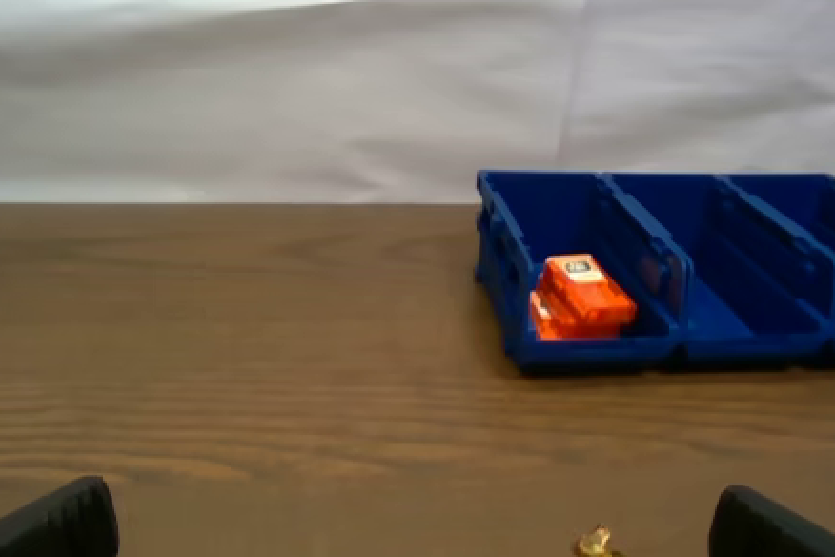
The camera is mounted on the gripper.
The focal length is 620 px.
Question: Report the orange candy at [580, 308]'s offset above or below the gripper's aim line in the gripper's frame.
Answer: down 10.7 centimeters

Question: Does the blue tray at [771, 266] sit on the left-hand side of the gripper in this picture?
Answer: no

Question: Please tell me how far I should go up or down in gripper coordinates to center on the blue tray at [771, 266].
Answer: down 9.8 centimeters

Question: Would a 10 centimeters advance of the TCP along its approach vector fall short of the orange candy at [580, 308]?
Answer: yes

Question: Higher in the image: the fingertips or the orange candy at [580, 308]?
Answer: the orange candy at [580, 308]

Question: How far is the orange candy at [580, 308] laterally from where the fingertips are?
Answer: right 9.5 centimeters

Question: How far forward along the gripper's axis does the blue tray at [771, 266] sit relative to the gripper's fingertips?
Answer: about 33.2 centimeters

